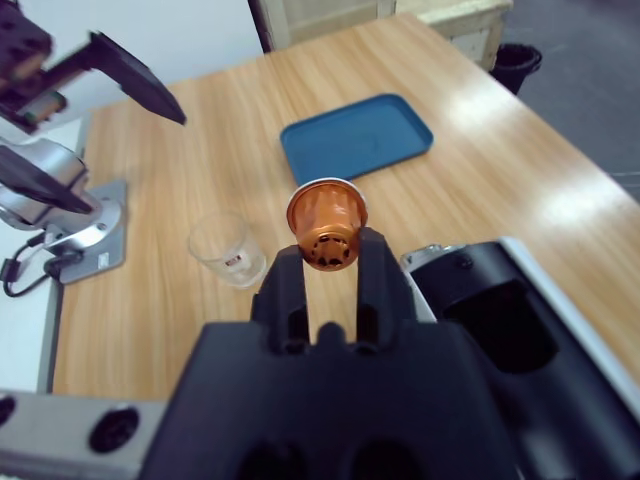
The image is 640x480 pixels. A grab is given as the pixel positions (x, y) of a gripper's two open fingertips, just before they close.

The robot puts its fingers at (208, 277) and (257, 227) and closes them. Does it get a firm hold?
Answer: Yes

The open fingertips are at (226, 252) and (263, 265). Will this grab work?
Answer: Yes

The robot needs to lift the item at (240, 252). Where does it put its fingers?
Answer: [[206, 276], [259, 234]]

